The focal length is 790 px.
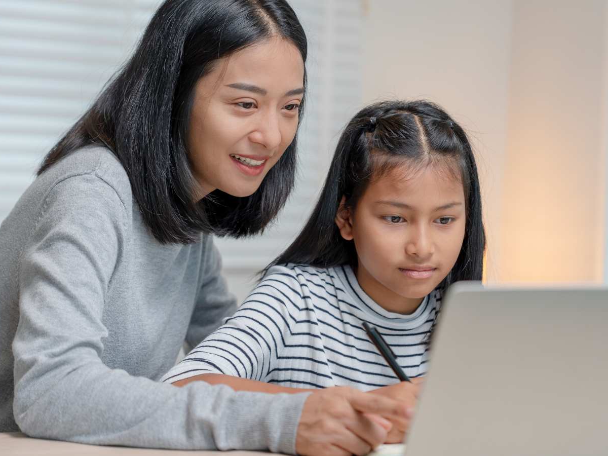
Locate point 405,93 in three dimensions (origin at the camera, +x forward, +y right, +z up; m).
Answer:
(2.83, 0.37, 0.48)

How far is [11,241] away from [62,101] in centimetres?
133

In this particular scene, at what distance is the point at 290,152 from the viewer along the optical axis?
1358mm

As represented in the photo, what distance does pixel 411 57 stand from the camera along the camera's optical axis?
2839 mm

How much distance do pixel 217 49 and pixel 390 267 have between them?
0.38 m

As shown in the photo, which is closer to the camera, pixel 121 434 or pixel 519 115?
pixel 121 434

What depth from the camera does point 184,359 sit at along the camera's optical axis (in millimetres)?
953

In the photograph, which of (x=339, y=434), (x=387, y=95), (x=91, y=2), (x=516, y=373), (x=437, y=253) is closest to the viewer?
(x=516, y=373)

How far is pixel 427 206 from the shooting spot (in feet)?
3.56

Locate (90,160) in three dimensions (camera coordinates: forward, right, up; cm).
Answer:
(102, -27, 9)

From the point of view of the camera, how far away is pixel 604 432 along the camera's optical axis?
0.65 m

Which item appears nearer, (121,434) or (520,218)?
(121,434)

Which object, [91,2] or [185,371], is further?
[91,2]

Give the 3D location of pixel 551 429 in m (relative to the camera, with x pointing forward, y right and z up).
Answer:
(0.63, 0.20, -0.16)

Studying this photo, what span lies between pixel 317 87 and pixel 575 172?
3.06 ft

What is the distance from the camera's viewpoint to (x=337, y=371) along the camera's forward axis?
3.63 ft

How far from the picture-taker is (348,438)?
697 mm

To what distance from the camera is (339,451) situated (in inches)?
27.5

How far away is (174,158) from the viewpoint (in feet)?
3.69

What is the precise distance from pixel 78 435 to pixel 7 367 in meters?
0.36

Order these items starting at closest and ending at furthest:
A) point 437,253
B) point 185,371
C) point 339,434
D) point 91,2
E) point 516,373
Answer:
point 516,373 → point 339,434 → point 185,371 → point 437,253 → point 91,2

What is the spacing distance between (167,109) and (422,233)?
1.29 feet

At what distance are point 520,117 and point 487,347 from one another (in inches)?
101
